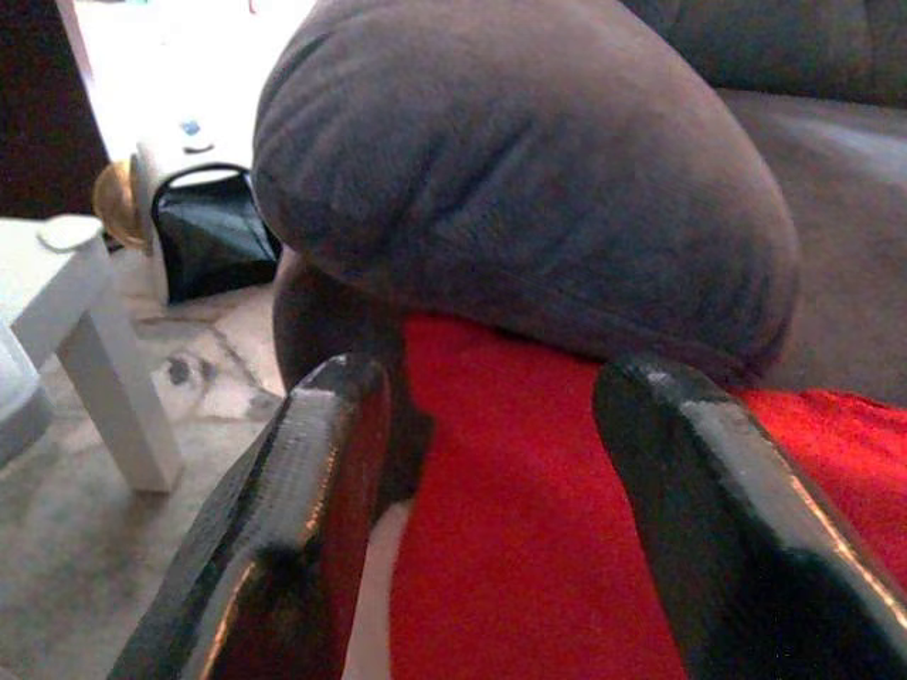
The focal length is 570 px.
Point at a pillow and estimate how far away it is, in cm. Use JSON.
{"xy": [517, 166], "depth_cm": 19.1}
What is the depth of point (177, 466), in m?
0.70
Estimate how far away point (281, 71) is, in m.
0.22
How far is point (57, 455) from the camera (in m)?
0.71
